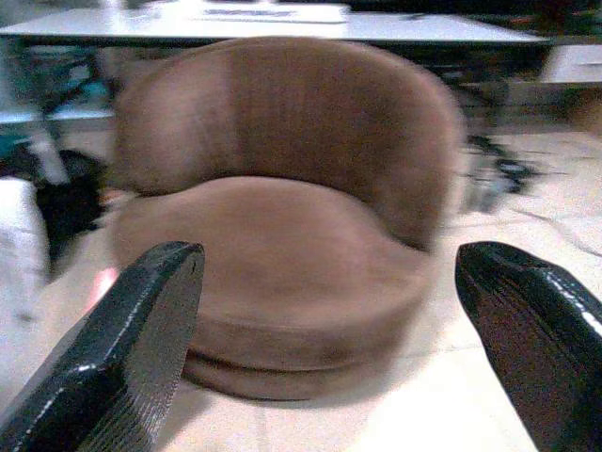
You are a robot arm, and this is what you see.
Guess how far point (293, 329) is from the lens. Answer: Approximately 68.4 cm
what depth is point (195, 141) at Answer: Approximately 100.6 cm
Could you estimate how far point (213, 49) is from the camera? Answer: Approximately 103.0 cm
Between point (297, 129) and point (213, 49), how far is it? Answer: Approximately 31.5 cm
